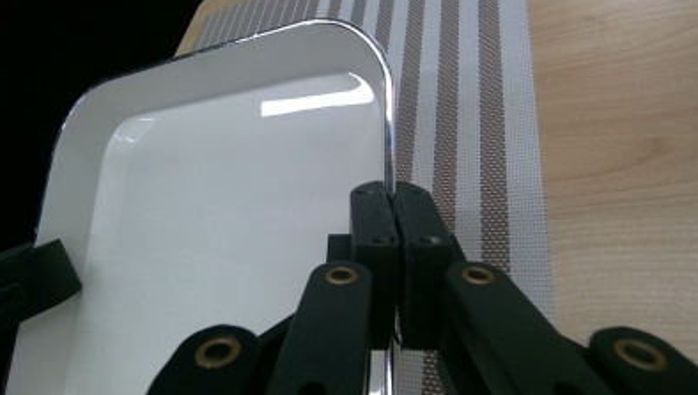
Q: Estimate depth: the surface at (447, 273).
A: It's 7.0 centimetres away.
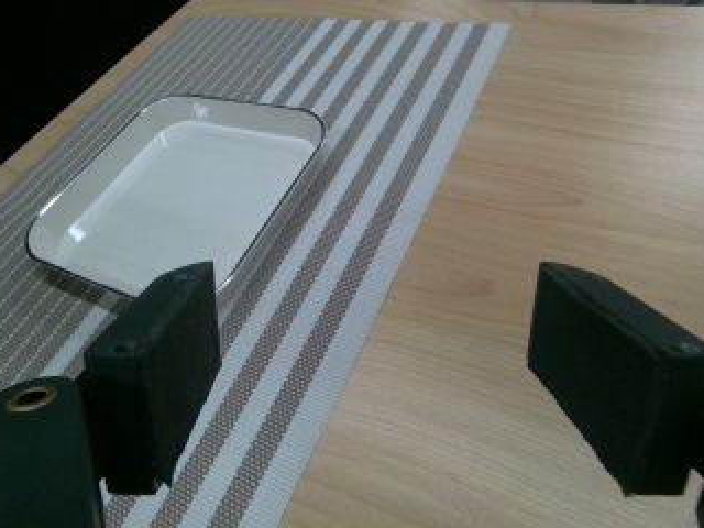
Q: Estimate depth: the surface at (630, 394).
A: It's 7.1 centimetres away.
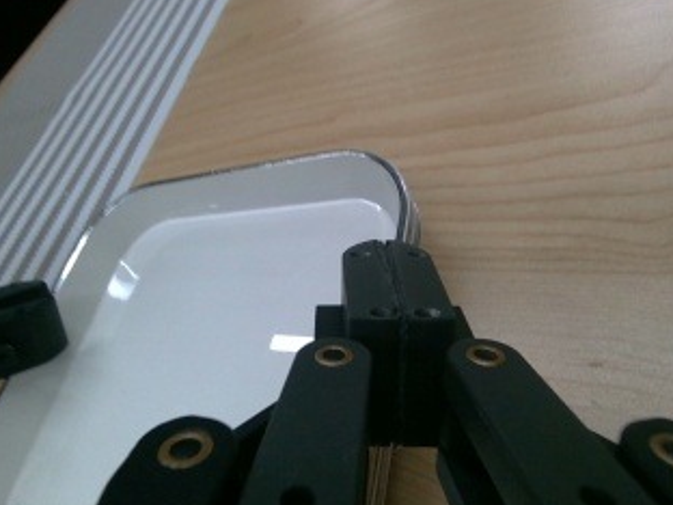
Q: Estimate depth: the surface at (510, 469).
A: It's 5.2 centimetres away.
